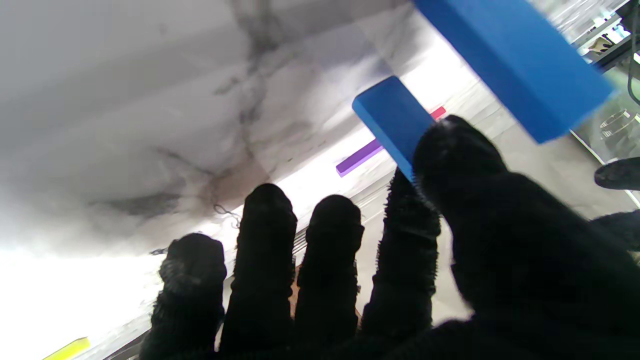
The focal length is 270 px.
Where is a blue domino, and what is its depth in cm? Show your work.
Position in the image: (387, 108)
Edge pixels: (379, 141), (423, 107)
Span in the image = √((423 − 379)² + (141 − 107)²) = 56 px
Physical span ≈ 2.0 cm
Distance from the camera = focal length × physical span / span in the image = 270 × 2.0 / 56 = 9.6 cm
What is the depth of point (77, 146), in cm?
4.3
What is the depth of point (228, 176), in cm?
9.3
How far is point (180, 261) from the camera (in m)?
0.097
